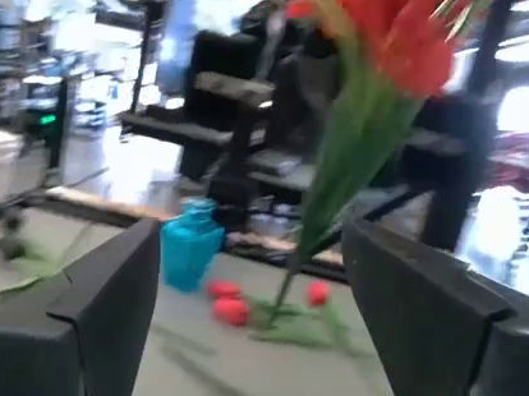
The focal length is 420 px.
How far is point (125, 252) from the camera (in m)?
0.081
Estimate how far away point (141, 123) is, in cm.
134.0
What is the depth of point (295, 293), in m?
0.645
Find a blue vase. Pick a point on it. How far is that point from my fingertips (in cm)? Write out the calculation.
Where the fingertips would meet: at (251, 242), depth: about 11.0 cm
Blue vase: at (191, 231), depth: about 58.6 cm
Ahead = object depth - fingertip depth = 58.6 - 11.0 = 47.6 cm
Right of the fingertips: about -4.1 cm
Down from the fingertips: about 6.8 cm
Total distance = sqrt(ahead^2 + right^2 + down^2) = sqrt(47.6^2 + (-4.1)^2 + 6.8^2) = 48.3 cm
